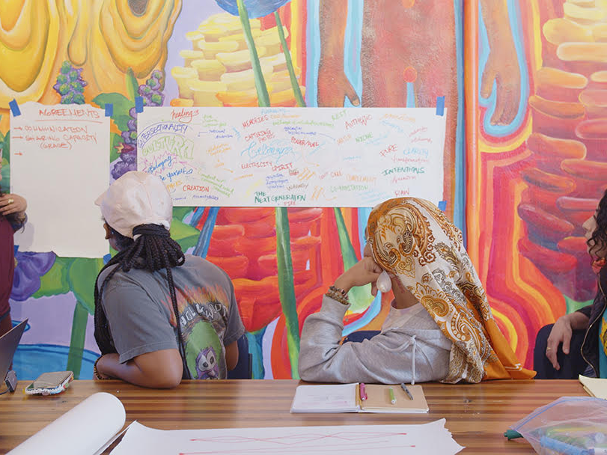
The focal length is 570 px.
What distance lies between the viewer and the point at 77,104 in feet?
11.2

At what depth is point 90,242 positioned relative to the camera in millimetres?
3443

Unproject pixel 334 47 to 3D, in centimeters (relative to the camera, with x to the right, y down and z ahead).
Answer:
(19, -107, 338)

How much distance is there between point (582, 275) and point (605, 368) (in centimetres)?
126

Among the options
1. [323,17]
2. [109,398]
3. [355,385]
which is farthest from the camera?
[323,17]

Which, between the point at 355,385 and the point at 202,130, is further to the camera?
the point at 202,130

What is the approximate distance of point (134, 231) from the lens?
1962 mm

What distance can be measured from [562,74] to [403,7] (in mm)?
1015

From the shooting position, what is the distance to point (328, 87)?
3.39m

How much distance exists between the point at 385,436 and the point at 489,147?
2554mm

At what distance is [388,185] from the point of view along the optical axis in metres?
3.40

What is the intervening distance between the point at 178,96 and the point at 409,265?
2.22m

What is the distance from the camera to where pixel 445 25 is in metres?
3.37

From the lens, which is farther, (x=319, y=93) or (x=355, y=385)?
(x=319, y=93)

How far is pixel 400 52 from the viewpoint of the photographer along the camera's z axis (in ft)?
11.1

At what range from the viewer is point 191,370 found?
190 centimetres

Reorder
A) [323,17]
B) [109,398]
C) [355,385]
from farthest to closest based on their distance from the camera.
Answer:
[323,17] → [355,385] → [109,398]

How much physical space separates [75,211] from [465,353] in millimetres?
2642

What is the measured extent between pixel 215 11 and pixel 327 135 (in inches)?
39.0

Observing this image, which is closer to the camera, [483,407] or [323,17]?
[483,407]

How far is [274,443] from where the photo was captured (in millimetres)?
1158

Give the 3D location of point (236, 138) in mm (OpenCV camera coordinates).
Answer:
(-397, -533, 3401)

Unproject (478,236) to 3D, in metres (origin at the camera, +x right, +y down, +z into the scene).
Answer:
(1.04, 0.06, 3.39)
